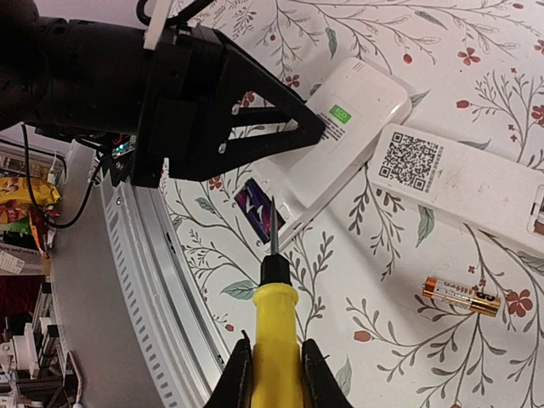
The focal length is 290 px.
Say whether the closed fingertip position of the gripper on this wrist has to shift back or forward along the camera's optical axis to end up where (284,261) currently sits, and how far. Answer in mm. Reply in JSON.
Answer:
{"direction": "forward", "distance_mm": 32}

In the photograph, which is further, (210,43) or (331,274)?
(331,274)

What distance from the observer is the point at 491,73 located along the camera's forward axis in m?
0.128

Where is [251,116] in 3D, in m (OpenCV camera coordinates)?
(-0.014, -0.056, 0.182)

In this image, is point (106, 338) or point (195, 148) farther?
point (106, 338)

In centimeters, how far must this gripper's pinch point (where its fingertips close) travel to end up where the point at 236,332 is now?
12.2

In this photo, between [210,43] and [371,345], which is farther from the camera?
[371,345]

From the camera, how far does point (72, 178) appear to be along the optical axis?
1.660 ft

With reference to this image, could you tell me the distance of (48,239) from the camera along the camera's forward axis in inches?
20.65

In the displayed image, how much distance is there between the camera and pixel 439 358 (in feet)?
0.407

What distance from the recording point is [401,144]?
0.454 ft

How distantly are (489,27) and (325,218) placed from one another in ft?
0.567

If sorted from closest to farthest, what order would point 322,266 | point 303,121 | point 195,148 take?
point 195,148
point 303,121
point 322,266

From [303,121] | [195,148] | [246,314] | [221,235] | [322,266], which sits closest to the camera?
[195,148]

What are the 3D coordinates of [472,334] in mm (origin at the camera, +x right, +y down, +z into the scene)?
(104, 69, 117)

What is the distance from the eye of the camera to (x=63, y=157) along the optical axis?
0.561 meters

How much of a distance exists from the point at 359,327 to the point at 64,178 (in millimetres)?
686

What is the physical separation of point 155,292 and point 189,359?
7.7 centimetres

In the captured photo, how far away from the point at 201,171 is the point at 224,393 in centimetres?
10.2

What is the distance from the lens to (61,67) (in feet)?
0.309

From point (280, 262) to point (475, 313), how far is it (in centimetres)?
10.8

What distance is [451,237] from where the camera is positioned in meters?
0.134

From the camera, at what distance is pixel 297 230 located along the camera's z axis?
0.185 metres

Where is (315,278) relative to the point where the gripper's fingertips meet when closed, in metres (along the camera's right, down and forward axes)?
(0.025, -0.005, 0.083)

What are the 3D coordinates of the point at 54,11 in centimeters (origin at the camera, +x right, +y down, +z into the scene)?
(-39.7, -34.7, 34.2)

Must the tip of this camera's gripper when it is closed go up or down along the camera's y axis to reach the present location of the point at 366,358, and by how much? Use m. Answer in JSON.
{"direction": "down", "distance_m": 0.039}

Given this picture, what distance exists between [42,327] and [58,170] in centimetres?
39.3
